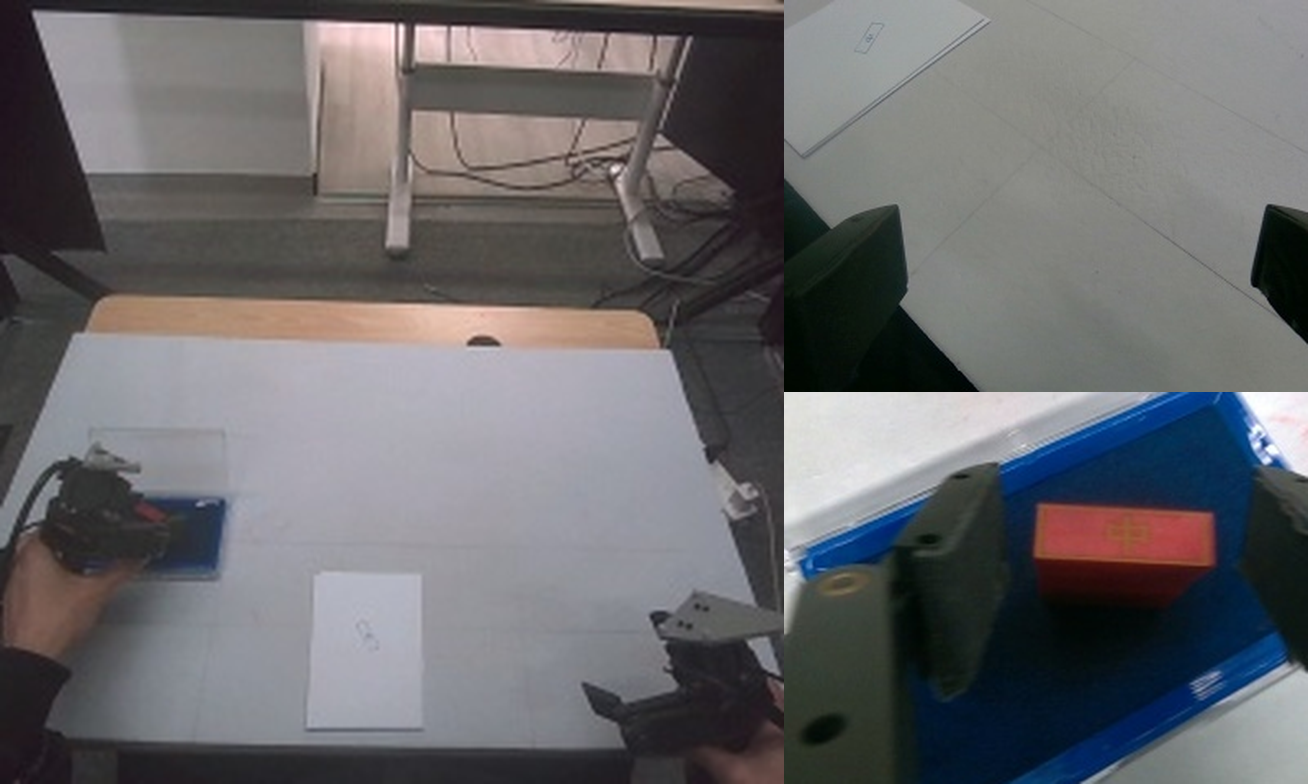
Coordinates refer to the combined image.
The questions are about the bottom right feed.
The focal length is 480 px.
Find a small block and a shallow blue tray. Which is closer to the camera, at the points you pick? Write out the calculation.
Small block: at (1124, 551), depth ≈ 9.1 cm
Shallow blue tray: at (1088, 721), depth ≈ 11.7 cm
Depths: 9.1 < 11.7
Closer to the camera: small block
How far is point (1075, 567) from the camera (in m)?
0.096
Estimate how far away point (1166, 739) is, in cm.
13.0
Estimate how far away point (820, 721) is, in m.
0.051
